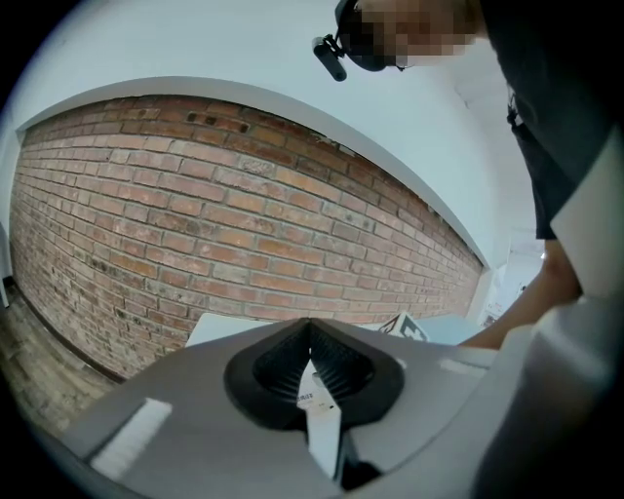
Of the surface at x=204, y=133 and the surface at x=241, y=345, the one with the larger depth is the surface at x=204, y=133.
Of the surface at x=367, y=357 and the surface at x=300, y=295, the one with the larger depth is the surface at x=300, y=295.
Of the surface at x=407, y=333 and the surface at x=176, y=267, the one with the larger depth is the surface at x=176, y=267.
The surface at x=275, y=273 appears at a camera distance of 478 millimeters.
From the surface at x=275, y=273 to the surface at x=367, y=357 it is 447 millimeters.
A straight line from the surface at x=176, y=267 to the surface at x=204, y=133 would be 435 millimeters long.
